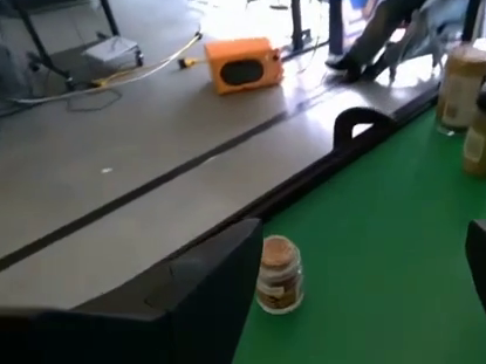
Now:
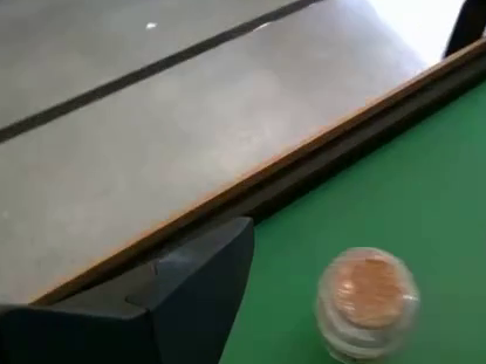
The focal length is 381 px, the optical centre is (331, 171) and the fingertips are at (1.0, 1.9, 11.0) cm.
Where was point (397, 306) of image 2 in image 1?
[288, 254]
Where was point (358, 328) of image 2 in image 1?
[272, 269]
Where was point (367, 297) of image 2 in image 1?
[273, 252]
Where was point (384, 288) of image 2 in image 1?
[281, 247]
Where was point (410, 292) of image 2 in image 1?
[295, 249]
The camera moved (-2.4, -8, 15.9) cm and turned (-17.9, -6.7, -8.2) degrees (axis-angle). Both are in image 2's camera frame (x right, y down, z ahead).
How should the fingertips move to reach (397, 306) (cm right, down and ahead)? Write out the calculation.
In image 1: (288, 254)
Lens distortion: small
Corrected for the turn = (288, 254) rotated by (17.9, 6.7, 8.2) degrees = (331, 130)
Shift in y = 130 − 306 = -176 px
Pixels from centre = 130 − 171 = -41 px
Depth = (focal length × move down − pixels from centre × move ahead) / shift = (381 × (-8) − (-41) × 15.9) / (-176) = (-3048 − (-651.9)) / (-176) = -2396.1 / (-176) = 13.6 cm
Right of the camera = (x − centre x) × depth / focal length = (397 − 331) × 13.6 / 381 = 2.4 cm
Down from the camera = (y − centre y) × depth / focal length = (306 − 171) × 13.6 / 381 = 4.8 cm
Offset = (right, down, depth) − fingertips = (2.4, 4.8, 13.6) − (1.0, 1.9, 11.0) = (1.4, 2.9, 2.6) cm
Between the fingers? no
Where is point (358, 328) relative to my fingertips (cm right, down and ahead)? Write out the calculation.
In image 1: (272, 269)
Lens distortion: small
Corrected for the turn = (272, 269) rotated by (17.9, 6.7, 8.2) degrees = (314, 142)
Shift in y = 142 − 328 = -186 px
Pixels from centre = 142 − 171 = -29 px
Depth = (focal length × move down − pixels from centre × move ahead) / shift = (381 × (-8) − (-29) × 15.9) / (-186) = (-3048 − (-461.1)) / (-186) = -2586.9 / (-186) = 13.9 cm
Right of the camera = (x − centre x) × depth / focal length = (358 − 331) × 13.9 / 381 = 1.0 cm
Down from the camera = (y − centre y) × depth / focal length = (328 − 171) × 13.9 / 381 = 5.7 cm
Offset = (right, down, depth) − fingertips = (1.0, 5.7, 13.9) − (1.0, 1.9, 11.0) = (0.0, 3.8, 2.9) cm
Between the fingers? no
